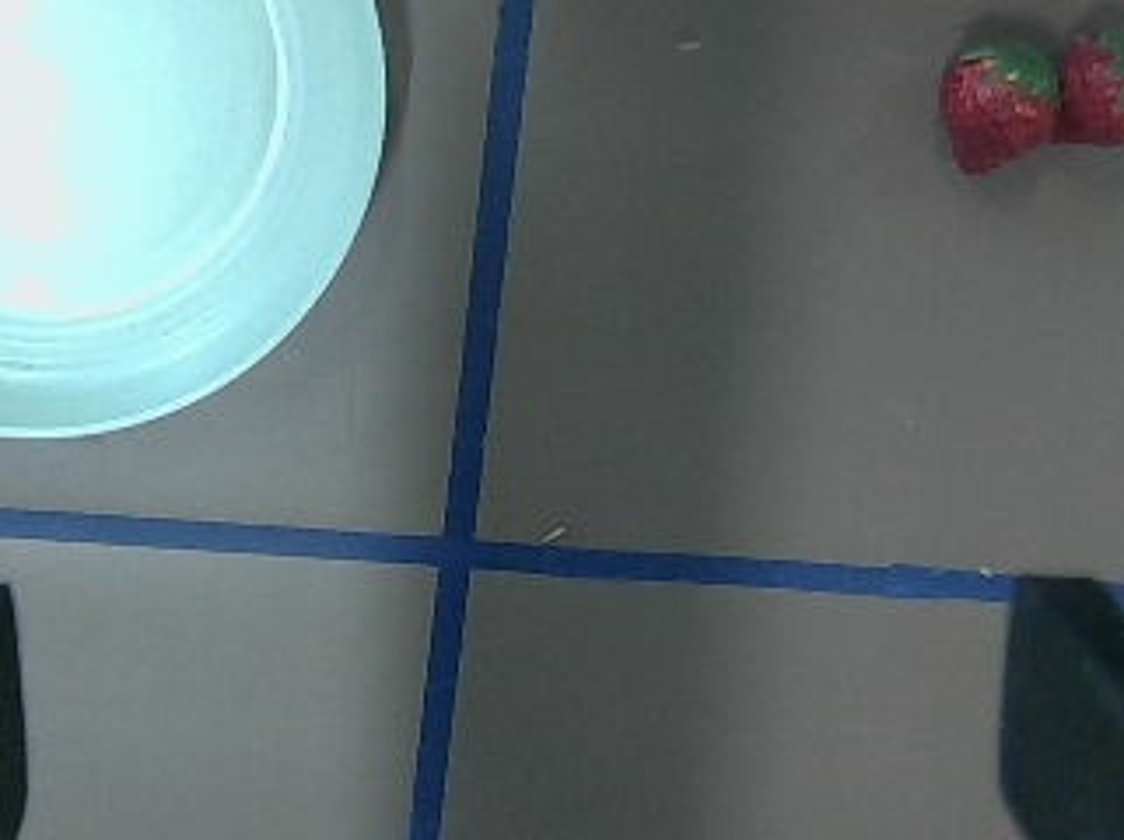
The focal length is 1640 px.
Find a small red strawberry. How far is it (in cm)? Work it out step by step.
Pixel: (999, 85)
Opposite edges: (990, 42), (1010, 159)
Span in the image = sqrt((1010 - 990)^2 + (159 - 42)^2) = 119 px
Actual span ≈ 3.3 cm
Depth = focal length * actual span / span in the image = 1640 * 3.3 / 119 = 45.5 cm
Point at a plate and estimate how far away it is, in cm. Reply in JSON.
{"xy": [19, 64], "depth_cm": 45.9}
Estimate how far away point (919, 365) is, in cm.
49.6
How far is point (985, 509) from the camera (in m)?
0.509
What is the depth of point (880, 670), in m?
0.523
